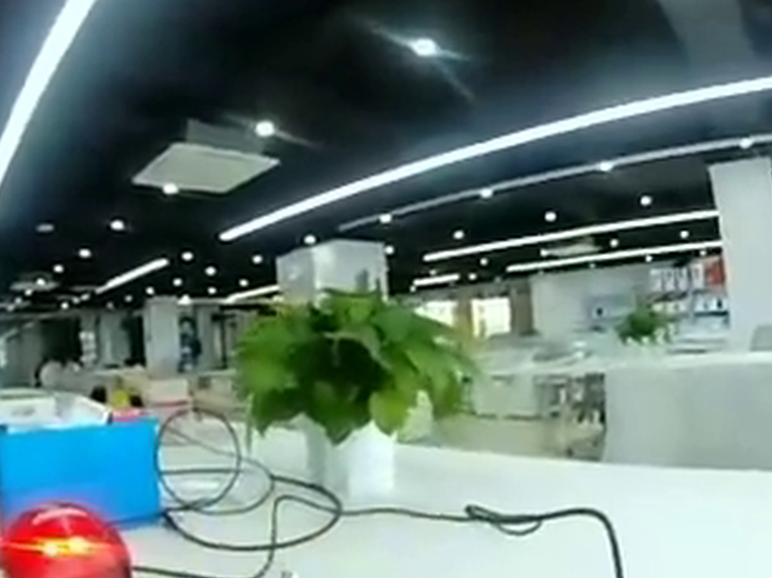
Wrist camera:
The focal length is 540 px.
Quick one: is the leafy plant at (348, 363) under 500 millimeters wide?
Yep.
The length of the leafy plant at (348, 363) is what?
About 324 millimeters.
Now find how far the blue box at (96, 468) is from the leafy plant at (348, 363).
About 359 millimeters.
